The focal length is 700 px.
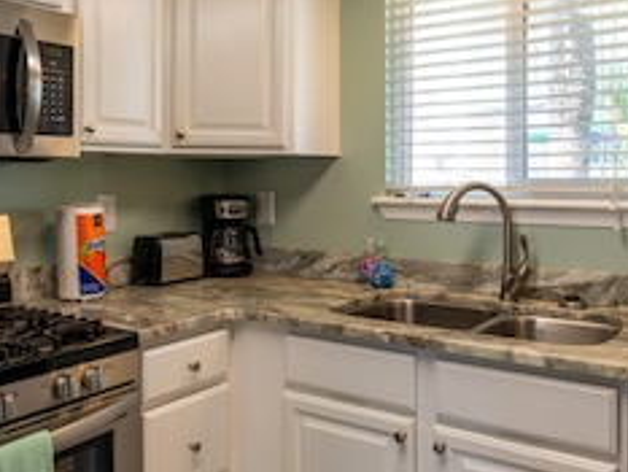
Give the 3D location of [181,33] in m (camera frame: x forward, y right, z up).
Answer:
(2.39, -0.47, 0.72)

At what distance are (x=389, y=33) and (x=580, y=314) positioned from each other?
1.24 m

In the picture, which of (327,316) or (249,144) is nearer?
(327,316)

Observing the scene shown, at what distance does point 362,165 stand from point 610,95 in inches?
36.8

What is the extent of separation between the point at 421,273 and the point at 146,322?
106 centimetres

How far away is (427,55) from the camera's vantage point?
2.54 m

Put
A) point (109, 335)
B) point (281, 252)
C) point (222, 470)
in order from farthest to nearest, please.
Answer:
1. point (281, 252)
2. point (222, 470)
3. point (109, 335)

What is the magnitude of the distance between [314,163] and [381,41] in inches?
21.9

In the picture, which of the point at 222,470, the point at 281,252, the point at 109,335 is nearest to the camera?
the point at 109,335

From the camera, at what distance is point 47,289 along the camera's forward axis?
7.73 ft

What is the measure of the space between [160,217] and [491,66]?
1396mm

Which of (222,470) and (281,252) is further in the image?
(281,252)

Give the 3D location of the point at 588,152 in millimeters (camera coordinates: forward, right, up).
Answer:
(2241, 881, 281)

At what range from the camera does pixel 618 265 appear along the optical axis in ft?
7.20

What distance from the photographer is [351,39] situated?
8.90 ft

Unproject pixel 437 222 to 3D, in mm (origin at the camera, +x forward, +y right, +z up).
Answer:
(2542, 446, 64)

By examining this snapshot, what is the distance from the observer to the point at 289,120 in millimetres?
2488

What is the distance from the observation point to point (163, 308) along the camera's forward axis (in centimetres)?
215

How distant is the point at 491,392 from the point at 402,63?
1341mm

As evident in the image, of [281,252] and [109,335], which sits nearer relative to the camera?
[109,335]

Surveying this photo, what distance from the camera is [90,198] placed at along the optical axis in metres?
2.52

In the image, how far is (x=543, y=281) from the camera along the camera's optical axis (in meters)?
2.29

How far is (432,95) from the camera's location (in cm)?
255
